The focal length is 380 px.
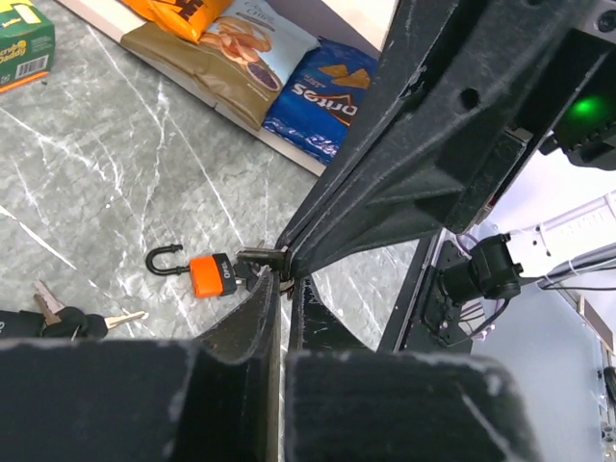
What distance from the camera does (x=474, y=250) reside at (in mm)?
575

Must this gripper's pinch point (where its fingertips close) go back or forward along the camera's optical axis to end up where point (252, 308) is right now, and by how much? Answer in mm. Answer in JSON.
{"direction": "back", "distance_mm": 49}

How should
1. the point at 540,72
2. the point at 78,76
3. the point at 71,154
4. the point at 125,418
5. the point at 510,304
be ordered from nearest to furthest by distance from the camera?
the point at 125,418
the point at 540,72
the point at 71,154
the point at 78,76
the point at 510,304

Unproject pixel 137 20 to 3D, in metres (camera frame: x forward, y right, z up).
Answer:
(0.474, -0.216, 0.271)

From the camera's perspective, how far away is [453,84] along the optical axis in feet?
0.39

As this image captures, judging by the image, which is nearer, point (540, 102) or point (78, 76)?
point (540, 102)

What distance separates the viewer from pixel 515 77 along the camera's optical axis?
0.11 metres

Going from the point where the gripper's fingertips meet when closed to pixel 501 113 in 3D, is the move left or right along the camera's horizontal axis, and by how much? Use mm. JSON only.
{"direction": "right", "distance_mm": 74}

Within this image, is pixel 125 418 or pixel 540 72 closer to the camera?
pixel 125 418

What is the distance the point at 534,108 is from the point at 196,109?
45.4 centimetres

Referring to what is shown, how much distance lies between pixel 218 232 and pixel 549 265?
1.407 feet

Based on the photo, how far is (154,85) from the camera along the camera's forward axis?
486mm

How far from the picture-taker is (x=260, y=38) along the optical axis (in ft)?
1.76

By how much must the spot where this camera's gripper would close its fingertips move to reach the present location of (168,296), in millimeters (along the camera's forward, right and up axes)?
(236, -135, -47)

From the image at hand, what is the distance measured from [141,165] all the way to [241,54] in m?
0.20

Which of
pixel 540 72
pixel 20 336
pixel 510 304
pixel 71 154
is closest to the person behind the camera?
pixel 540 72

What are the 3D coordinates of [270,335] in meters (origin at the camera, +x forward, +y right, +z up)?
(0.084, -0.008, -0.023)

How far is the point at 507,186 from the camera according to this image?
0.15m

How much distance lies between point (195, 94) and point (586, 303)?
3.409 feet

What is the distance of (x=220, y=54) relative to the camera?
0.49 m

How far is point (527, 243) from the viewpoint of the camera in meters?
0.51

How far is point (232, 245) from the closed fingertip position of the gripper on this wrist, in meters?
0.31

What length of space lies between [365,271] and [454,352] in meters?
0.20

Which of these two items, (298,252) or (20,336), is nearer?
(298,252)

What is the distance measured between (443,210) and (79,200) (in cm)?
35.8

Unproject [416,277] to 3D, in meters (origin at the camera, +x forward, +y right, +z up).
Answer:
(0.620, 0.180, -0.073)

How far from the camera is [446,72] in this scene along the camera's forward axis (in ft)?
0.40
